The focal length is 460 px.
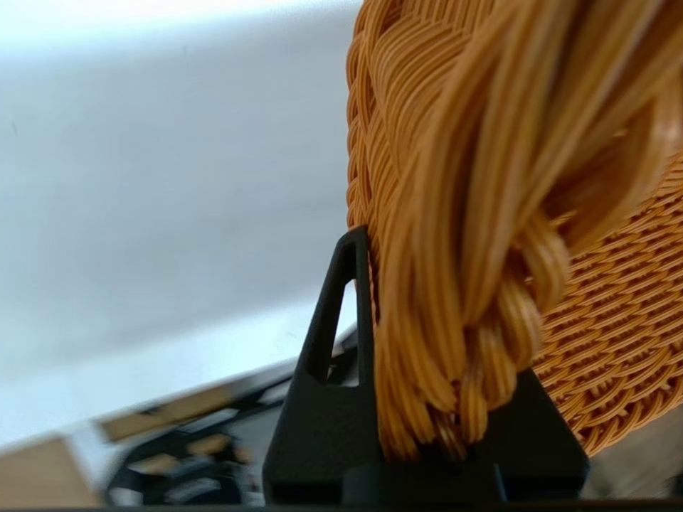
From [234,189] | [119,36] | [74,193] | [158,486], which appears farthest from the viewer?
[158,486]

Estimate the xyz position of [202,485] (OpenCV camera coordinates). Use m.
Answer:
(-0.127, 0.210, 0.421)

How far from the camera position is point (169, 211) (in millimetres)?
311

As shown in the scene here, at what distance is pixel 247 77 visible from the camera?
0.291m

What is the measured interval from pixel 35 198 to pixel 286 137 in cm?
15.6

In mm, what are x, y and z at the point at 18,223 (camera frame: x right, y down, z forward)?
(-193, -19, 282)

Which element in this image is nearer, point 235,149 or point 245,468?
point 235,149

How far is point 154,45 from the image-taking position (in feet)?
0.872

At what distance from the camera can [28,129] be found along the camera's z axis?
0.263 meters

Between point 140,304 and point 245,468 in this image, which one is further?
point 245,468

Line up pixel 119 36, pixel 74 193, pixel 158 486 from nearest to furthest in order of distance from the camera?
pixel 119 36 → pixel 74 193 → pixel 158 486

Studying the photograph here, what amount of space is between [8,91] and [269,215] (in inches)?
6.40

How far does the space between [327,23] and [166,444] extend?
1.184 ft

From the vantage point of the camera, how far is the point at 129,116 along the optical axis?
27.7 cm

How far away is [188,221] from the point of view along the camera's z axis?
0.318 meters

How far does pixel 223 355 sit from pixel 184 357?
0.099 feet

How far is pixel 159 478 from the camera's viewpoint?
1.356 ft

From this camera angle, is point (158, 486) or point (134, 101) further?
point (158, 486)

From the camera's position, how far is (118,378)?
1.155ft

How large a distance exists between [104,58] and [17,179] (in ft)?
0.284

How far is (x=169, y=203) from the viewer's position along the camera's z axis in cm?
30.9

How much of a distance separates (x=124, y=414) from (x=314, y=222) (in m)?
0.217

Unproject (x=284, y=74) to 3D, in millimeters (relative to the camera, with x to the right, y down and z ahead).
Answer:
(-36, -117, 298)
